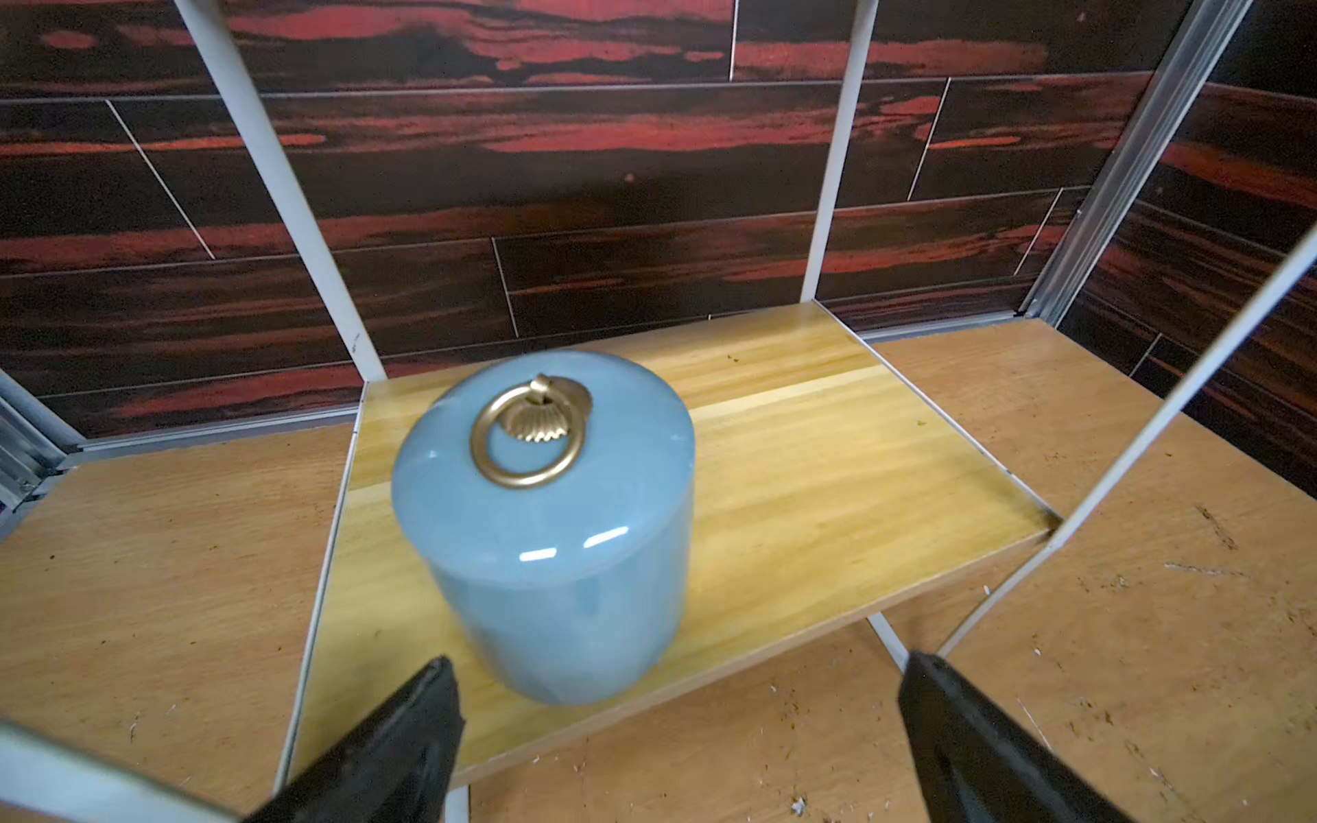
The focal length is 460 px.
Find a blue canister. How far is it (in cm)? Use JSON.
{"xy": [546, 464], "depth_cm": 9.6}
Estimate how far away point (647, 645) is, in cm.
12.9
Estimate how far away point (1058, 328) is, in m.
0.663
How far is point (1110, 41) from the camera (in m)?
0.467
